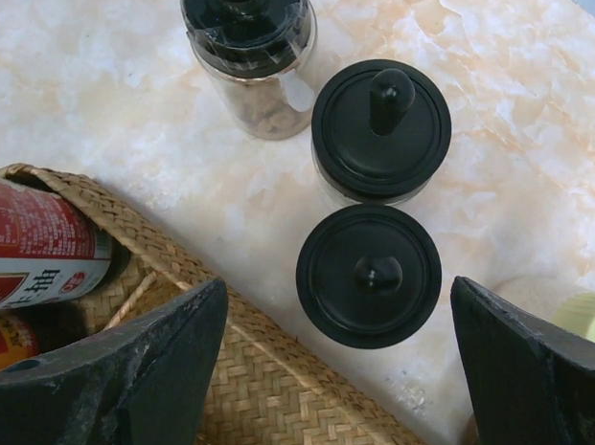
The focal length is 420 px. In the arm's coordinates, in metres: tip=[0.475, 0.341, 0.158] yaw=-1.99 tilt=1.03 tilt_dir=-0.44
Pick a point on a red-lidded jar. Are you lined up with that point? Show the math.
Red-lidded jar: at (29, 255)
Where the gripper would land if lowered vertically: (337, 288)
Error right in the picture ~ -0.136 m
Error up in the picture ~ 0.014 m
Picture right, in the arm's axes = (cos(yaw), sin(yaw)) = (cos(-1.99), sin(-1.99)) = (-0.407, -0.913)
Picture up, in the arm's axes = (-sin(yaw), cos(yaw)) = (0.913, -0.407)
Move = error right * picture right + error up * picture up = -0.136 * (-0.407, -0.913) + 0.014 * (0.913, -0.407) = (0.068, 0.118) m
Goal = tip + move = (0.475, 0.341) + (0.068, 0.118) = (0.543, 0.459) m
Distance to move = sqrt(0.068**2 + 0.118**2) = 0.136 m
Lined up (within 0.02 m)? 0.136 >= 0.02, so no
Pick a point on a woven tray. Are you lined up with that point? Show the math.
Woven tray: at (283, 409)
Where the gripper would land if lowered vertically: (337, 288)
Error right in the picture ~ -0.031 m
Error up in the picture ~ -0.077 m
Picture right, in the arm's axes = (cos(yaw), sin(yaw)) = (cos(-1.99), sin(-1.99)) = (-0.407, -0.913)
Picture up, in the arm's axes = (-sin(yaw), cos(yaw)) = (0.913, -0.407)
Move = error right * picture right + error up * picture up = -0.031 * (-0.407, -0.913) + (-0.077) * (0.913, -0.407) = (-0.058, 0.060) m
Goal = tip + move = (0.475, 0.341) + (-0.058, 0.060) = (0.417, 0.401) m
Distance to move = sqrt((-0.058)**2 + 0.060**2) = 0.083 m
Lined up (within 0.02 m)? 0.083 >= 0.02, so no
